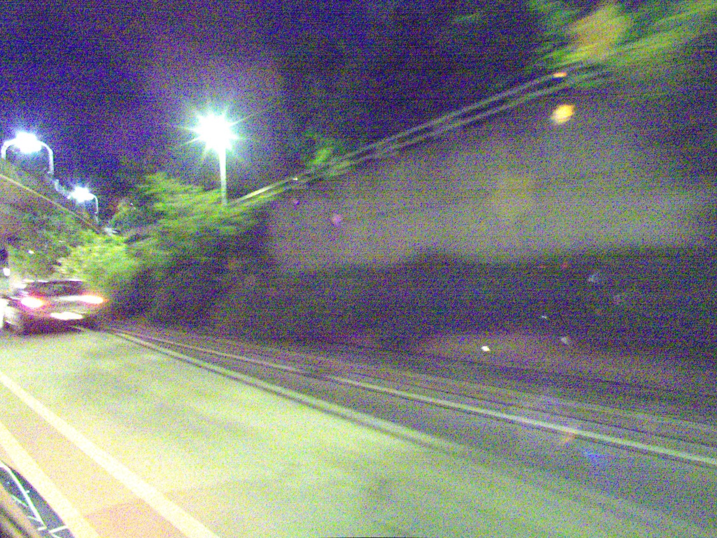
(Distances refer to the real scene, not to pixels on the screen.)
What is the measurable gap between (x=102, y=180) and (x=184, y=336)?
226ft

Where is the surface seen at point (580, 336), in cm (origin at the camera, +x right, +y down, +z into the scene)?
(267, 79, 528)

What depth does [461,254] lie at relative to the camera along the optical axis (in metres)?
6.90

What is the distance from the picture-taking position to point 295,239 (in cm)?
1100

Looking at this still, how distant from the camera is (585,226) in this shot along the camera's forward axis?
613 centimetres

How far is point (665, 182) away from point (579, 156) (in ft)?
3.79

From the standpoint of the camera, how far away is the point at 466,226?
7.56 meters

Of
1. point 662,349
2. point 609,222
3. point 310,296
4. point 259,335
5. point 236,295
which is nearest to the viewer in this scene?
point 662,349

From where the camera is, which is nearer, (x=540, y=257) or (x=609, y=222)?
(x=609, y=222)

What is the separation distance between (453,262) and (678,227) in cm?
290

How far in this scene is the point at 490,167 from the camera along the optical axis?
7210 mm

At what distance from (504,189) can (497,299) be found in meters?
2.05

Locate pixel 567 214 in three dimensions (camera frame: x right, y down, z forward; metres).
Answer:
(3.01, -0.76, 6.32)

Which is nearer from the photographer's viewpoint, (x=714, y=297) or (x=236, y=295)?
(x=714, y=297)

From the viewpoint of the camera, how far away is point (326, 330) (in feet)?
25.7

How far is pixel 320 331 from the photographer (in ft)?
26.7

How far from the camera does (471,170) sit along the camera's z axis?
7514 millimetres

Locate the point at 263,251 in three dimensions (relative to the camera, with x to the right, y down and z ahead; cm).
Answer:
(-254, -46, 1217)

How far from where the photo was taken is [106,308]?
1142cm

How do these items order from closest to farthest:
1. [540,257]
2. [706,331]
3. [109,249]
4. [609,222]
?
[706,331] → [609,222] → [540,257] → [109,249]

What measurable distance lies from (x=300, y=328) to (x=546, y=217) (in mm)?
4643

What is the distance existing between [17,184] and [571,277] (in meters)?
30.8

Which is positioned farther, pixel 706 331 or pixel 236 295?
pixel 236 295
